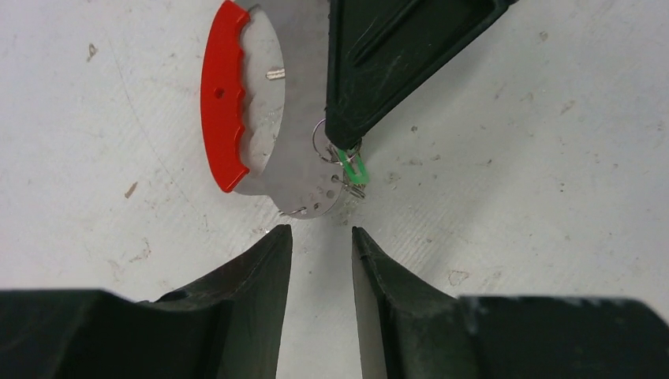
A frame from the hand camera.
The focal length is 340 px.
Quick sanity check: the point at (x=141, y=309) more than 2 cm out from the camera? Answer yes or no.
yes
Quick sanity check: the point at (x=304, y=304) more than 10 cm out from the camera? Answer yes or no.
yes
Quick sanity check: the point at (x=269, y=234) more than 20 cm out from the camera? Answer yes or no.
no
